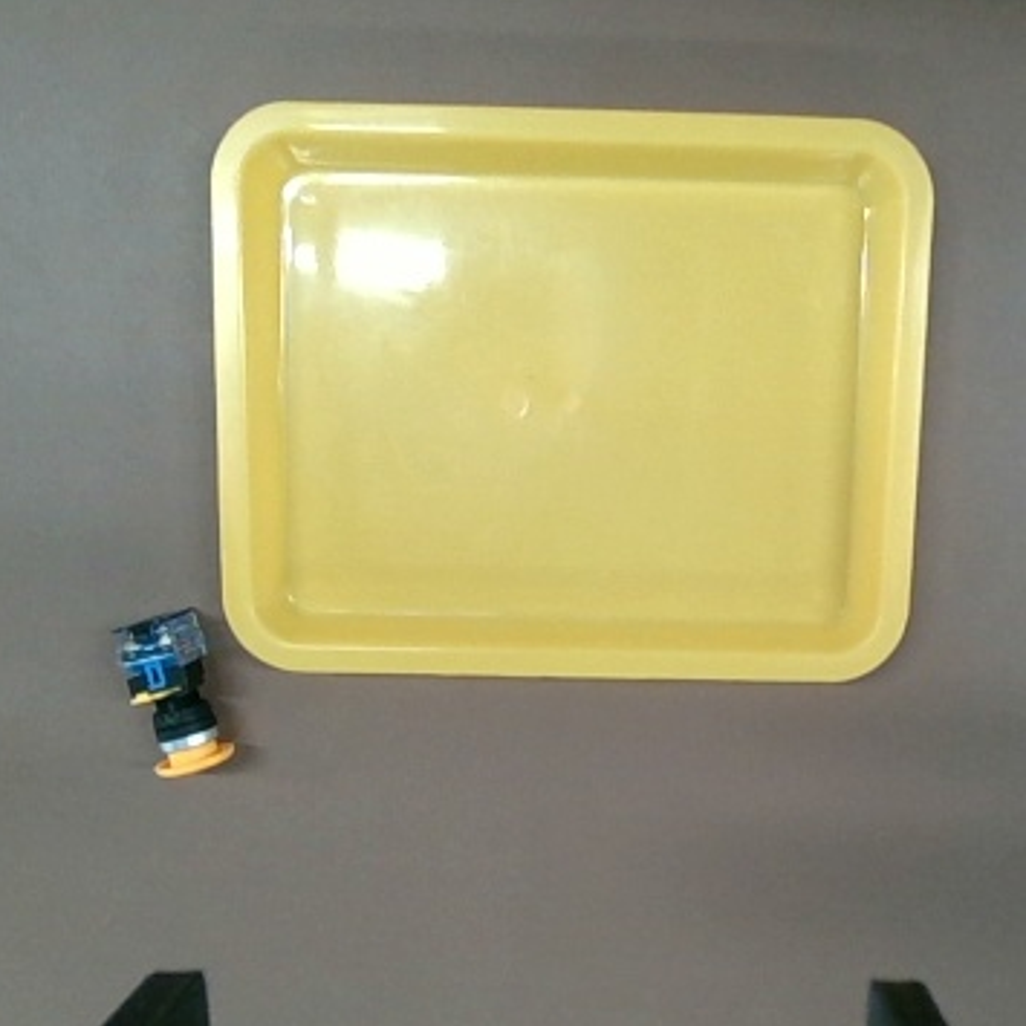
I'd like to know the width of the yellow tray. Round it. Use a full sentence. The real width of the yellow tray is roughly 33 centimetres.
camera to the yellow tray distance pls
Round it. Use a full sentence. In this image, the depth of the yellow tray is roughly 55 centimetres.
